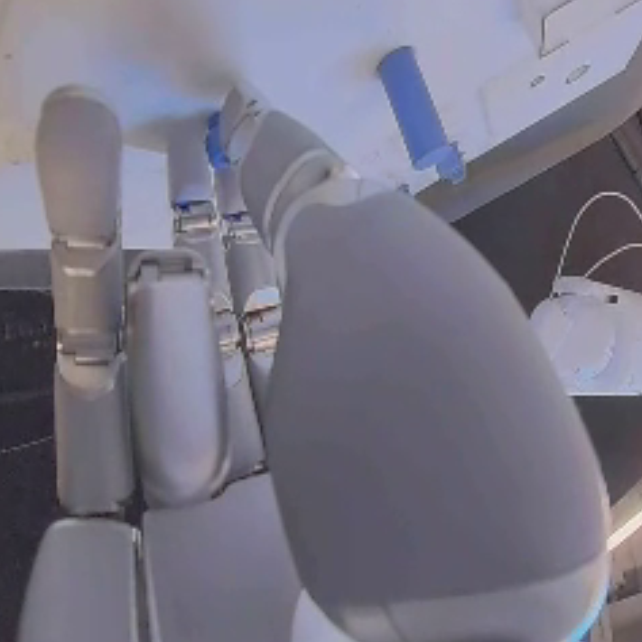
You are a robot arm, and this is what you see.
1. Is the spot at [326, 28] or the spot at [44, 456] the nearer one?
the spot at [326, 28]
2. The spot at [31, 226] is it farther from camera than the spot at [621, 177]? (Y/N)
N
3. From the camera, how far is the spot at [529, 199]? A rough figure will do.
about 27 inches
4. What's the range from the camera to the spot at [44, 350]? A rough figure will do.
about 23 inches
